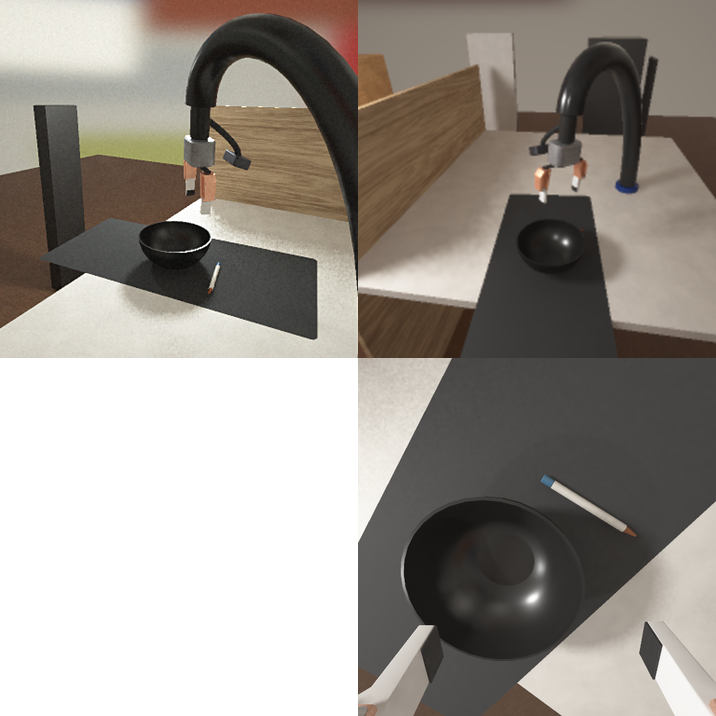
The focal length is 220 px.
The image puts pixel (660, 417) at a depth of 227 mm.
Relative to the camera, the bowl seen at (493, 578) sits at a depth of 299 mm.
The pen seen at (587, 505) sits 252 mm from the camera.
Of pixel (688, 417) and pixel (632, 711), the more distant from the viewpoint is pixel (632, 711).
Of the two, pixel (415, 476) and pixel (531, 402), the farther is pixel (415, 476).
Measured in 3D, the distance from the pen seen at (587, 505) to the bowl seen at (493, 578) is 155 mm.
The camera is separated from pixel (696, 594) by 288 mm.
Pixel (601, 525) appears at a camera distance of 268 mm.
